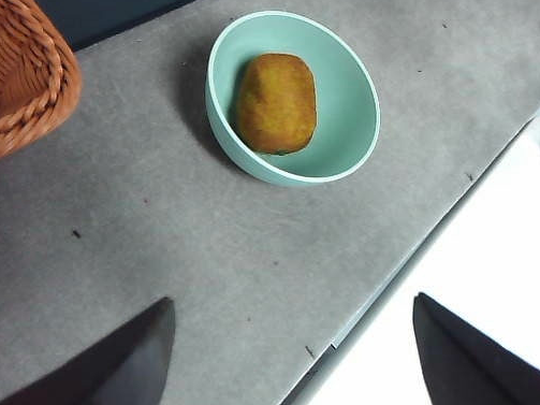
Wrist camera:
The image puts the golden fruit at pixel 277,103 at a depth of 31 centimetres.
The image puts the point at 487,101 at a depth of 46 centimetres.
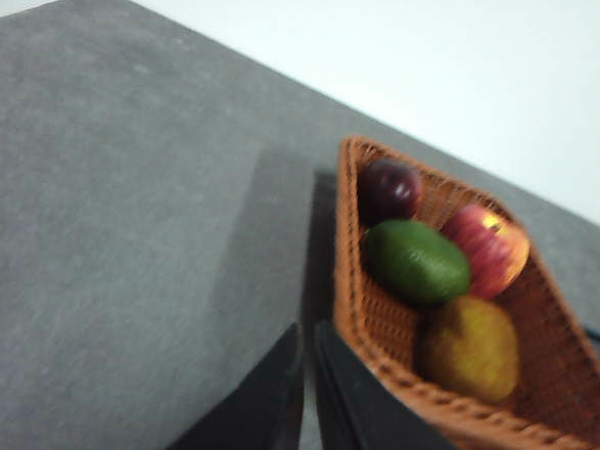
The image puts the basket at pixel 384,331 at a depth of 32 centimetres.
The image puts the point at 323,71 at a depth of 69 centimetres.
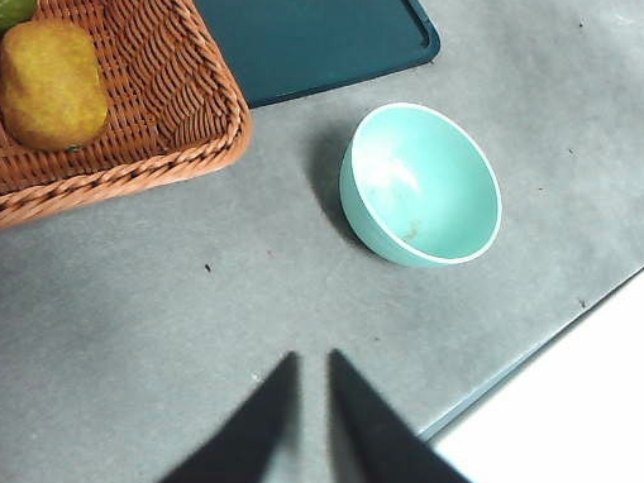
The image puts the woven wicker basket at pixel 175,134 at a depth of 36 centimetres.
The image puts the point at 405,336 at a depth of 40 centimetres.
